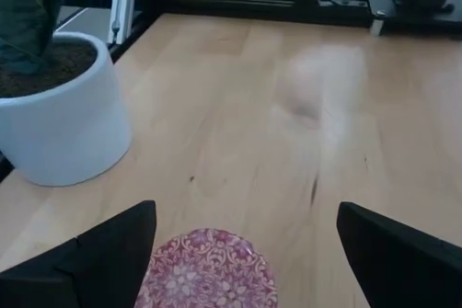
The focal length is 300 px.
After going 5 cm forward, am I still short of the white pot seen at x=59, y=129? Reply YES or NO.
YES
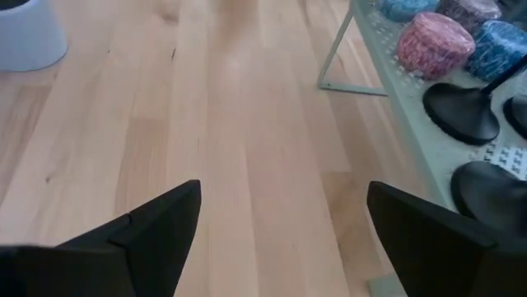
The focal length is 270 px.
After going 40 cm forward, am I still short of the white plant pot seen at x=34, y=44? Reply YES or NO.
NO
